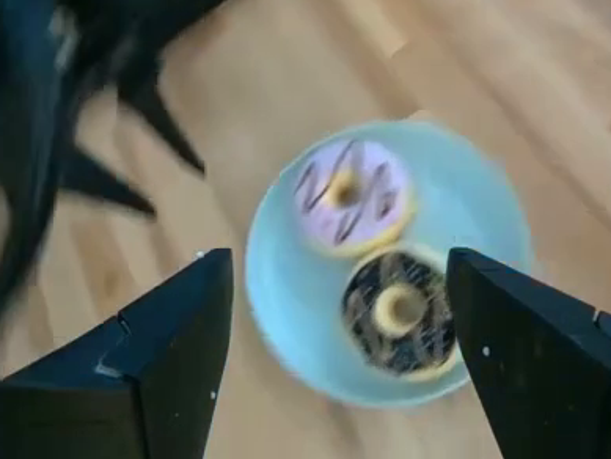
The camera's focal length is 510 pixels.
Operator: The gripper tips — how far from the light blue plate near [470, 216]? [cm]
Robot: 24.7 cm
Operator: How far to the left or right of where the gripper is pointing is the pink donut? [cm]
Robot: Right by 2.5 cm
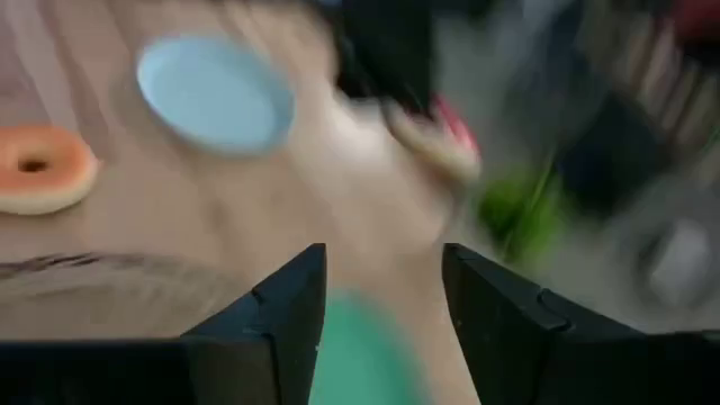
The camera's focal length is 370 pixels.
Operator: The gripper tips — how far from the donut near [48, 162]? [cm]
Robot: 33.3 cm
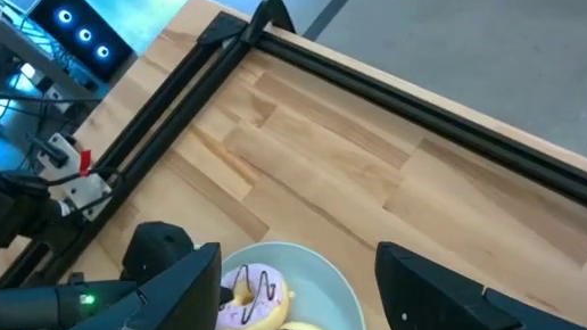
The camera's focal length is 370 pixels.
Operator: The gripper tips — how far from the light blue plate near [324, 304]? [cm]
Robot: 27.0 cm
